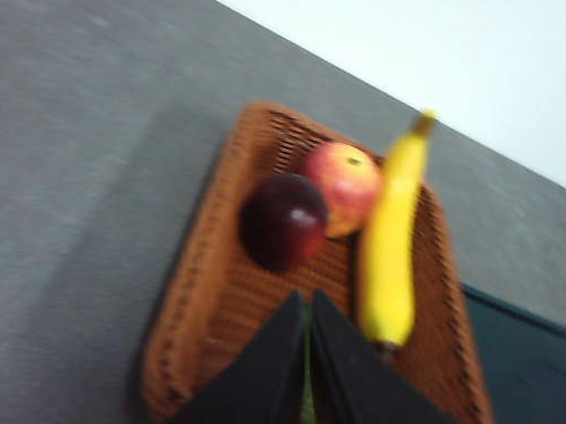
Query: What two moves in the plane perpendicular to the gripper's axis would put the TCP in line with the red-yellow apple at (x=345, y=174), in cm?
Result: 2.8 cm to the right; 5.6 cm down
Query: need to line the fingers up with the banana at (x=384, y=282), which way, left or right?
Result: Right
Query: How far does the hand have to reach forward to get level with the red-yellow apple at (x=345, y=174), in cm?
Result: 25.3 cm
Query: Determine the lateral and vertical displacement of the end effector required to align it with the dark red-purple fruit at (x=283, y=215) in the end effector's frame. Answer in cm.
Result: 1.7 cm to the left; 6.5 cm down
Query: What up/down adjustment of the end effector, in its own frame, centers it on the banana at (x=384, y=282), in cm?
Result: 11.8 cm down
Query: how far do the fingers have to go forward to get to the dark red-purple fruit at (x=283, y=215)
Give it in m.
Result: 0.199 m
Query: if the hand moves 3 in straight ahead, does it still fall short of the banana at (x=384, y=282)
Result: Yep
